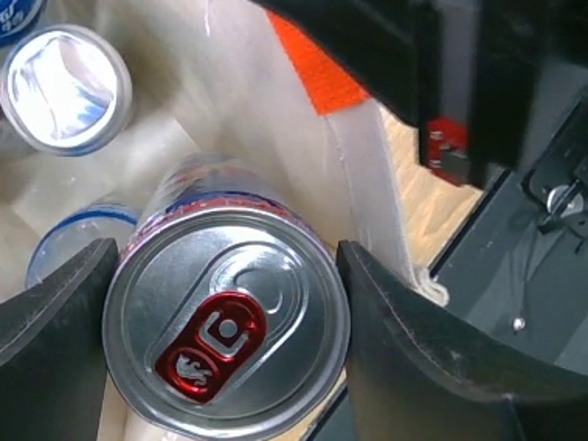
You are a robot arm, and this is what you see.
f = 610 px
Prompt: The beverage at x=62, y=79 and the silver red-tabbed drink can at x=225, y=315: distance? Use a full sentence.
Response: The vector from the beverage at x=62, y=79 to the silver red-tabbed drink can at x=225, y=315 has a length of 17 centimetres.

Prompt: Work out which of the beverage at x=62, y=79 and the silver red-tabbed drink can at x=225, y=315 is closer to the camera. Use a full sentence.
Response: Of the beverage at x=62, y=79 and the silver red-tabbed drink can at x=225, y=315, nearest the camera position is the silver red-tabbed drink can.

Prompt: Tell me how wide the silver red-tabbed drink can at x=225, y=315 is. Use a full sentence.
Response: The span of the silver red-tabbed drink can at x=225, y=315 from edge to edge is 5 centimetres.

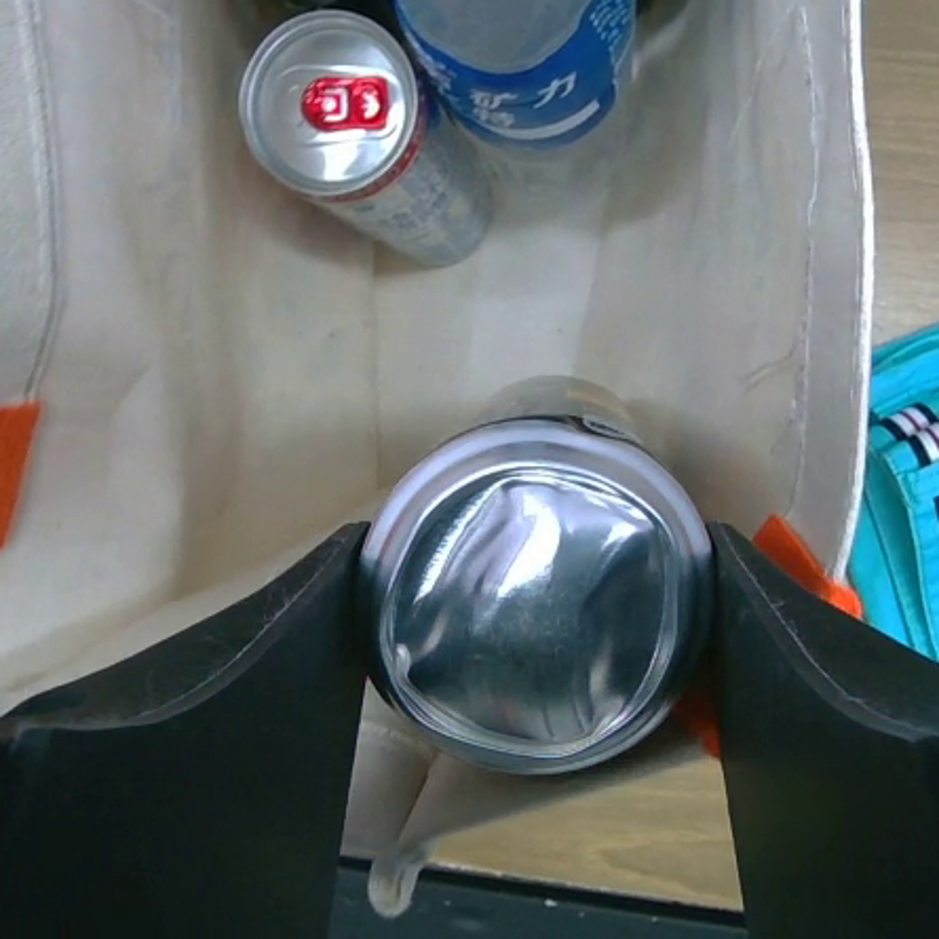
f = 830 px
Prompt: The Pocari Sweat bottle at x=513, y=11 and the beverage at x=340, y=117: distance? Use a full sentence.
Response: The vector from the Pocari Sweat bottle at x=513, y=11 to the beverage at x=340, y=117 has a length of 7 centimetres.

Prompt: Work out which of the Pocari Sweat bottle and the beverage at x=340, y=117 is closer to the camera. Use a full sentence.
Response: Of the Pocari Sweat bottle and the beverage at x=340, y=117, nearest the camera position is the Pocari Sweat bottle.

